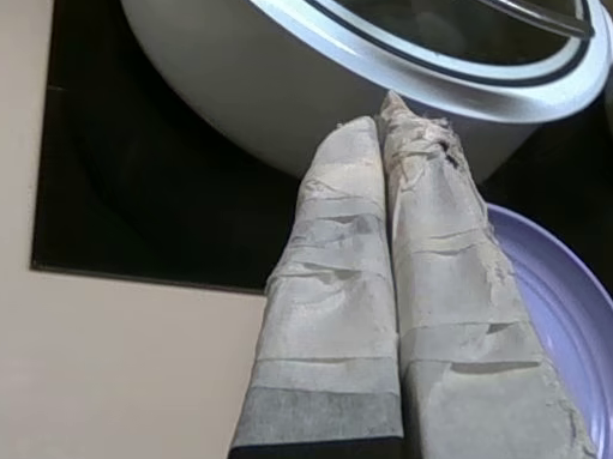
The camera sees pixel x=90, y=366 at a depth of three hundred fifty-six millimetres.
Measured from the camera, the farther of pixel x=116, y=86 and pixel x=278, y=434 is pixel x=116, y=86.
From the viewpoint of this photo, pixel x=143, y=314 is three hundred eighty-one millimetres away.
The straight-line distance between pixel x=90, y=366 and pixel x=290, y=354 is two hundred eighty-four millimetres.
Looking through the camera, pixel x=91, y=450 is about three hundred thirty-five millimetres away.
